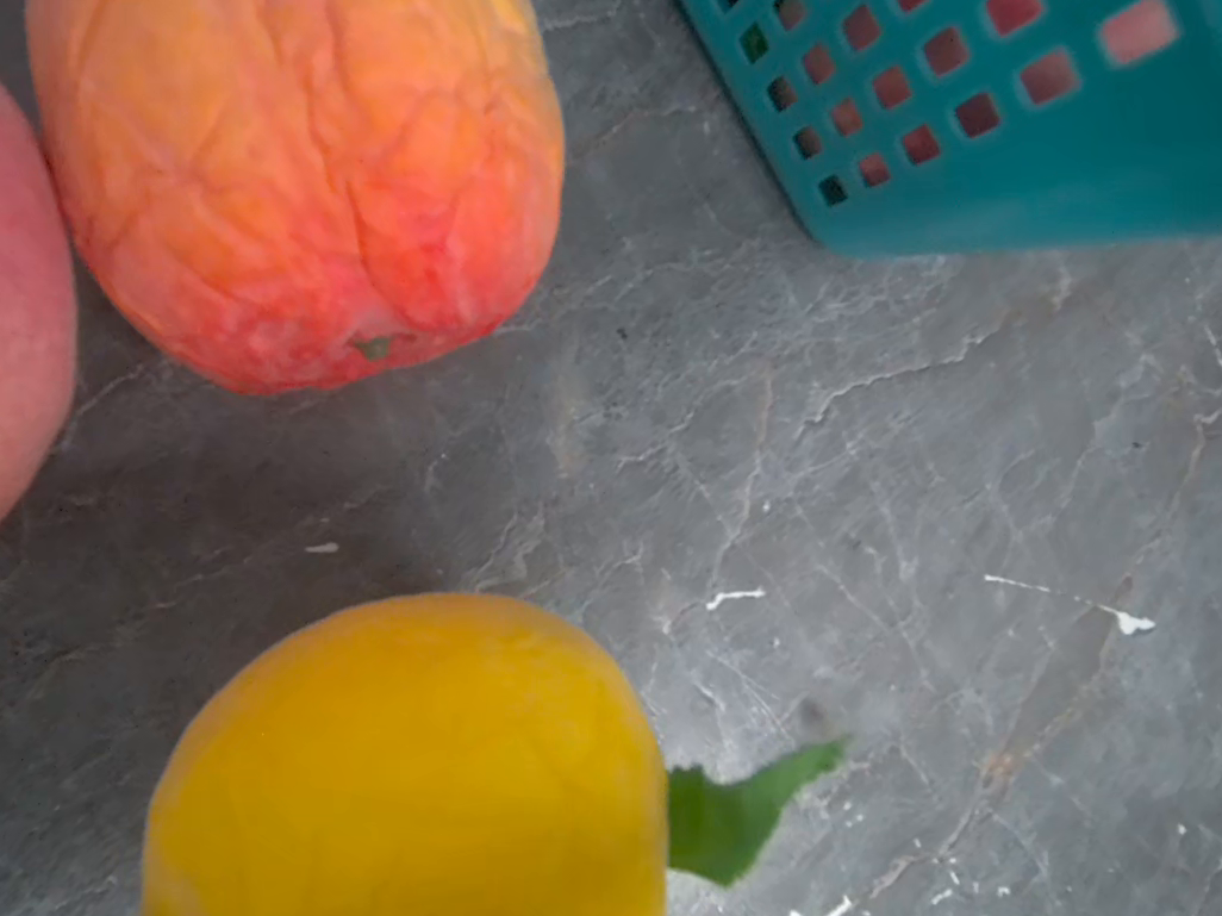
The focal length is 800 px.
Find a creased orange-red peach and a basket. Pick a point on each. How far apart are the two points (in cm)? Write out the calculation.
Creased orange-red peach: at (290, 68), depth ≈ 8.6 cm
Basket: at (1099, 62), depth ≈ 10.4 cm
Offset in the image plane ≈ 10.1 cm
Depth offset = 10.4 − 8.6 = 1.8 cm
Total distance = √(offset in the image plane² + depth offset²) = √(10.1² + 1.8²) = 10.3 cm
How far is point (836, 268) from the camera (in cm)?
19.3
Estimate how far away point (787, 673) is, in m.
0.184
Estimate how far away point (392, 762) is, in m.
0.085
